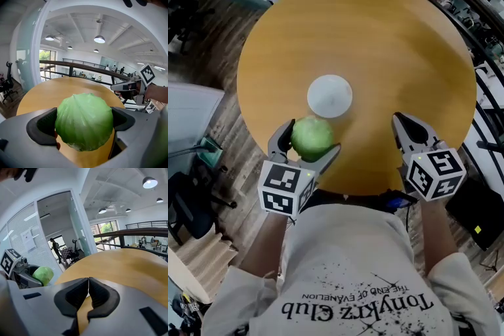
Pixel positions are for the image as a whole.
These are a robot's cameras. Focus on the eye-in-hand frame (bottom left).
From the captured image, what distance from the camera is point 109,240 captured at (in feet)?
16.19

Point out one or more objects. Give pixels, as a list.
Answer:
- cabbage (43, 275)

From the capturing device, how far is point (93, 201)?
2748 mm

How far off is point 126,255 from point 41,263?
1646 mm

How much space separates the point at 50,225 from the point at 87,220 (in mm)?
3433

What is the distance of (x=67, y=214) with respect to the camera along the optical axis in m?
3.38

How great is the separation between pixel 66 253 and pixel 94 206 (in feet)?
13.15

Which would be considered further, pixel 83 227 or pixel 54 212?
pixel 54 212

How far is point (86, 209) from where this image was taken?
3397mm

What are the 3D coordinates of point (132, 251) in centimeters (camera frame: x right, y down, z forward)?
(54.2, -1.0, 46.5)

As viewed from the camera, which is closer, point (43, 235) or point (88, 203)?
point (43, 235)

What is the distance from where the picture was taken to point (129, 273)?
0.880 ft

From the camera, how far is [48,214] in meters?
2.24

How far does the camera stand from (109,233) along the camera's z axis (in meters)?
0.83

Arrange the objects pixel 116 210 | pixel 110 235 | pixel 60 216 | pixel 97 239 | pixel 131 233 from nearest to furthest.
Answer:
1. pixel 131 233
2. pixel 110 235
3. pixel 116 210
4. pixel 60 216
5. pixel 97 239

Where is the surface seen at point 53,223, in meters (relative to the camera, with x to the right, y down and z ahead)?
(-2.196, -2.005, 3.292)

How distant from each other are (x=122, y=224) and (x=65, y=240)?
6017 millimetres

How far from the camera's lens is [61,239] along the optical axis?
4.03 m
